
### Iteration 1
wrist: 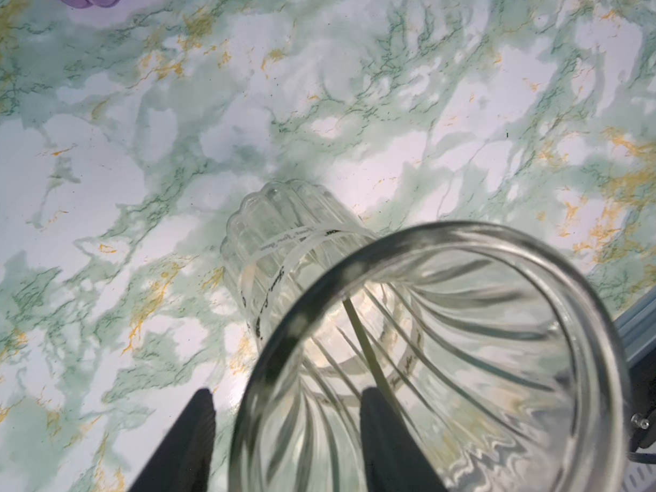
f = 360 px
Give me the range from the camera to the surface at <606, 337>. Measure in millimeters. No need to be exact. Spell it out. one hundred twelve millimetres
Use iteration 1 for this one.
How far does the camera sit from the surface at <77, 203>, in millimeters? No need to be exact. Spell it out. two hundred thirty-seven millimetres

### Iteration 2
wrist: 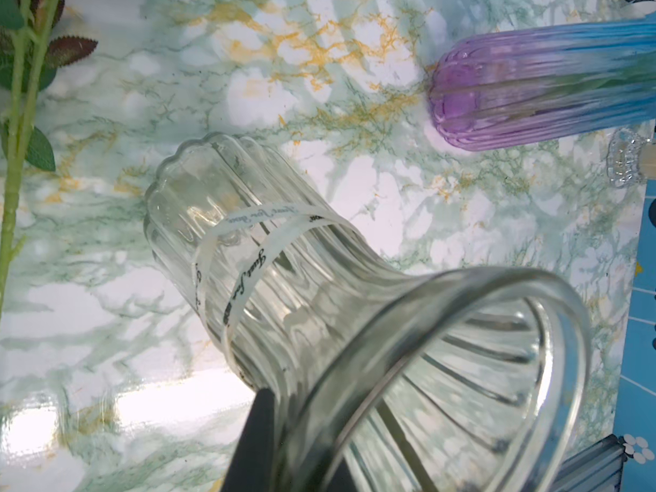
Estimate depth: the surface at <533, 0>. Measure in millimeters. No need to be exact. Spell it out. four hundred sixty millimetres
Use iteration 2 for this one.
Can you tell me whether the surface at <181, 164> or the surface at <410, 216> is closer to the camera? the surface at <181, 164>
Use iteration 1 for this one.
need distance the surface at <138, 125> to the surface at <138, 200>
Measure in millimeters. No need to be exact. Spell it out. fifty-two millimetres
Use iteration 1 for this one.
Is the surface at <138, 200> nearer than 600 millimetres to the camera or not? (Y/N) Y
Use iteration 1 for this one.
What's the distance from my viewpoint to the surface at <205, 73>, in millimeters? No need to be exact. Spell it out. two hundred forty-nine millimetres
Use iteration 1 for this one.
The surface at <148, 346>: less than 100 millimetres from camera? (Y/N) N
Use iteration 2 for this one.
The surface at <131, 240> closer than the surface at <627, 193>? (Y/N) Y
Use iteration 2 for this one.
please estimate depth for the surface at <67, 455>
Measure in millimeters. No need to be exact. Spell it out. two hundred thirty-six millimetres
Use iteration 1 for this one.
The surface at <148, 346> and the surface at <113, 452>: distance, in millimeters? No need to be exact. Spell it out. eighty-three millimetres
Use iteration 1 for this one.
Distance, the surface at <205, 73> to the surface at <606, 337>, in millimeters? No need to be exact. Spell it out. two hundred fifty-eight millimetres
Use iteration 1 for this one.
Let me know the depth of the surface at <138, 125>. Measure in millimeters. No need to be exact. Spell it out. two hundred forty millimetres
